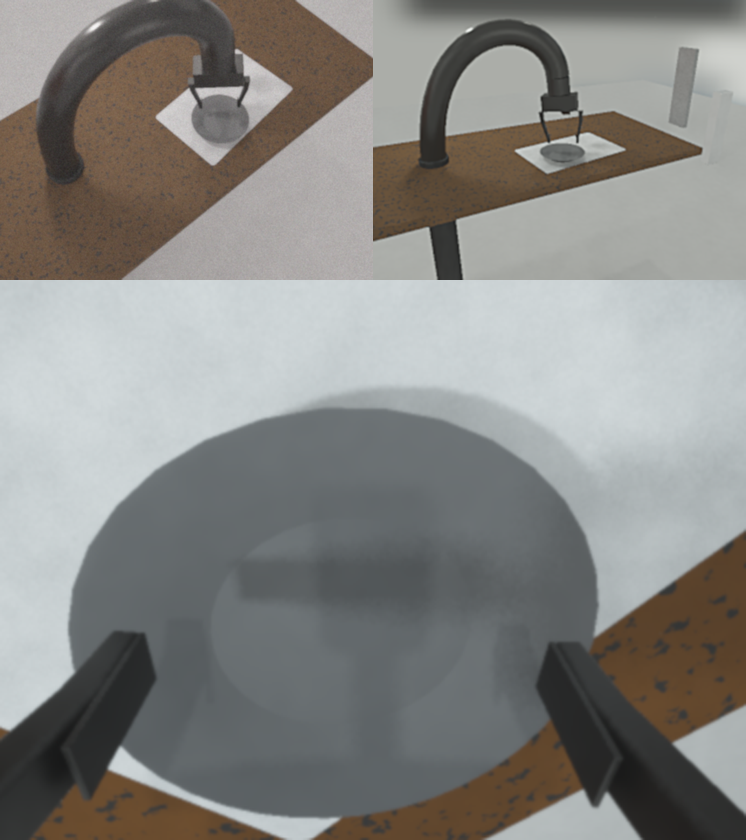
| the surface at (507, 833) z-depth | 1995 mm |
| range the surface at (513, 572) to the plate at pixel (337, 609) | 54 mm |
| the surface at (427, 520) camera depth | 124 mm |
